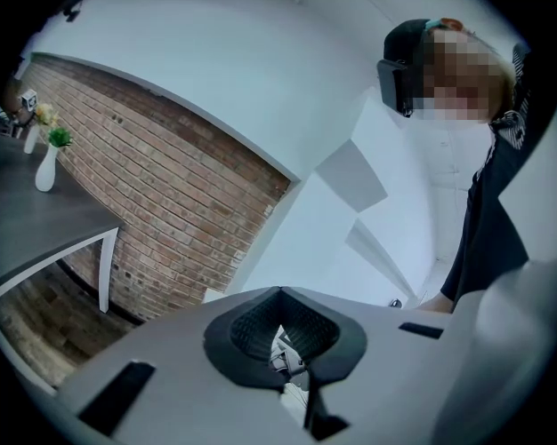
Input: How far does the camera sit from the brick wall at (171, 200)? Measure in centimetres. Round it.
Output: Approx. 52 cm
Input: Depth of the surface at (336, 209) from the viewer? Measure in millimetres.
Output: Approx. 647 mm
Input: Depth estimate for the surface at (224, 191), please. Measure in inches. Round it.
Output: Approx. 24 in
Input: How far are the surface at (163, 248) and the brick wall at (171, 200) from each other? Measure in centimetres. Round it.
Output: Approx. 24 cm
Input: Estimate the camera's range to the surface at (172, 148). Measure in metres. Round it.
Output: Approx. 0.48 m
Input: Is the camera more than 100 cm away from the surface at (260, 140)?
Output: No
